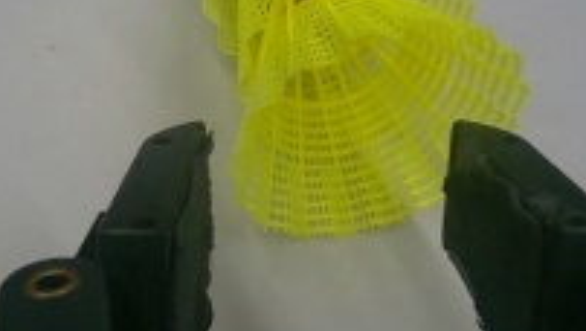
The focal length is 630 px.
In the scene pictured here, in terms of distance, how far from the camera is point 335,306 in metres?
0.15

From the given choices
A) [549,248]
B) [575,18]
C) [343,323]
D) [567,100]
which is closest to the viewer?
[549,248]

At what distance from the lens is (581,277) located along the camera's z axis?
0.238 feet

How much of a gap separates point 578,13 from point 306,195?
0.15 m

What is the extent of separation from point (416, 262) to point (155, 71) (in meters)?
0.09

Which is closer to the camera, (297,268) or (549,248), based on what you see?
(549,248)

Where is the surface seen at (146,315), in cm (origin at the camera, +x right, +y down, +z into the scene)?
(-1.7, 1.7, 7.2)

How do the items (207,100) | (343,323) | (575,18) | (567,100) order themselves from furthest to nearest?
(575,18) → (567,100) → (207,100) → (343,323)

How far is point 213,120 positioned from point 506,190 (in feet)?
0.34

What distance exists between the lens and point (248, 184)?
149 millimetres

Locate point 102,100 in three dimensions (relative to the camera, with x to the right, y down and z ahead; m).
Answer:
(-0.050, -0.017, 0.165)

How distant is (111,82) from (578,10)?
17.9cm

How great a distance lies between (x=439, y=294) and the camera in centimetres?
15.6

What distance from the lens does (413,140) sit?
6.30 inches

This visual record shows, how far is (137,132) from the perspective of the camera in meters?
0.16

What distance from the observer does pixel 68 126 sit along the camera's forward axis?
158 mm

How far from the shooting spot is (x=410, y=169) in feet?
0.53

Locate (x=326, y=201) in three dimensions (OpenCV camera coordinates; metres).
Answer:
(0.008, 0.009, 0.157)

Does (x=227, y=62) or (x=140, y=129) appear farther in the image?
(x=227, y=62)

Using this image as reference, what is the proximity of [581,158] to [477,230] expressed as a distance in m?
0.12

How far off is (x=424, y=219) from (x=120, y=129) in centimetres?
8.3

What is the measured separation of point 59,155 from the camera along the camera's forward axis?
0.500ft

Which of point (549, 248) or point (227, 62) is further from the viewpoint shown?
point (227, 62)
